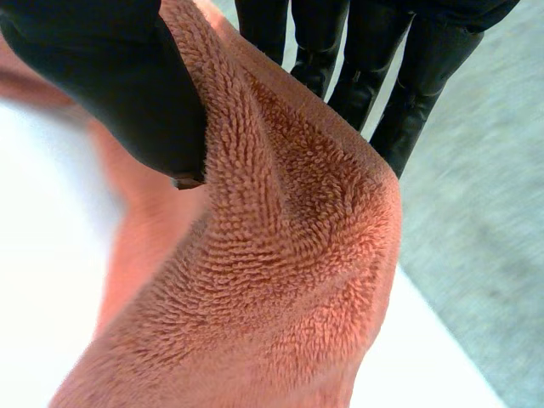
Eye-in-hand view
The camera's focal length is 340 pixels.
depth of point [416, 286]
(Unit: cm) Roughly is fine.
62 centimeters.
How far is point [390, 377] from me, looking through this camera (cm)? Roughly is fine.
42 centimeters.
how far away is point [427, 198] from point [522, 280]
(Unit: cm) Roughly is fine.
19 centimeters.
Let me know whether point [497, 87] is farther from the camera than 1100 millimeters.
Nope.
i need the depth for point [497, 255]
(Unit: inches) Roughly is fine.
21 inches.
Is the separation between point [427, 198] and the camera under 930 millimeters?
Yep.
